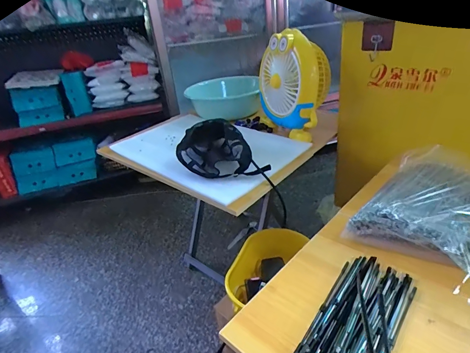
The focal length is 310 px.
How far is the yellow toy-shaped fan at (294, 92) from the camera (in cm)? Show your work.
Opposite edges: (294, 28), (294, 139)
Real size ~ 30.9 cm
Size in pixels = 139 - 28 = 111 px
Depth = focal length * real size / size in pixels = 310 * 30.9 / 111 = 86.3 cm
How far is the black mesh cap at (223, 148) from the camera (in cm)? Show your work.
Opposite edges: (176, 147), (270, 169)
Real size ~ 23.6 cm
Size in pixels = sqrt((270 - 176)**2 + (169 - 147)**2) = 97 px
Depth = focal length * real size / size in pixels = 310 * 23.6 / 97 = 75.4 cm
